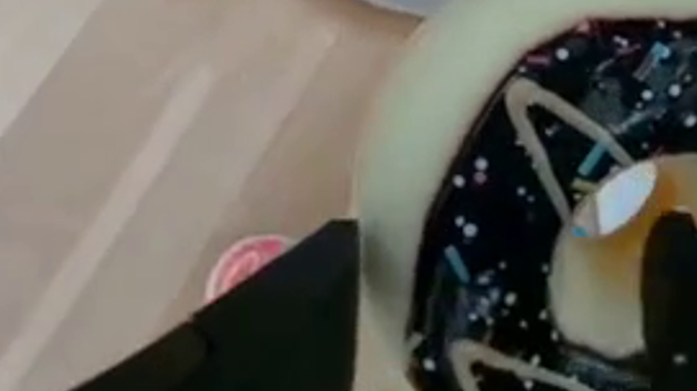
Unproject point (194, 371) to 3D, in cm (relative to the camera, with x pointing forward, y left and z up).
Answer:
(6.7, 1.2, -1.3)

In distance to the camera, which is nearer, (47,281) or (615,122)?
(615,122)

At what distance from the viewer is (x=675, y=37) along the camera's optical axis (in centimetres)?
10.0

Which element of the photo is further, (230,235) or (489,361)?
(230,235)

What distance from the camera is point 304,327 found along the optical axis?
0.249 ft

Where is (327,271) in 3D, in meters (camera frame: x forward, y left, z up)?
(0.087, 0.002, -0.008)

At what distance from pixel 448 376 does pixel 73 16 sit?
0.293 m

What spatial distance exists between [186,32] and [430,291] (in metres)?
0.284

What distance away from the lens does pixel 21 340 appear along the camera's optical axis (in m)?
0.345

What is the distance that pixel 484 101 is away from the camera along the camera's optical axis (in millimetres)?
101

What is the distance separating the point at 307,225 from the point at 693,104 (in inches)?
10.79

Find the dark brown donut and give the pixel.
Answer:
(628, 258)

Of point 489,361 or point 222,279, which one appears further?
point 222,279

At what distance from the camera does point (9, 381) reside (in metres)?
0.342

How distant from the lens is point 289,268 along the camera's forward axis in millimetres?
87

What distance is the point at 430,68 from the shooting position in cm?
10.5

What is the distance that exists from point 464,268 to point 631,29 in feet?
0.123

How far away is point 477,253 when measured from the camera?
0.356 ft
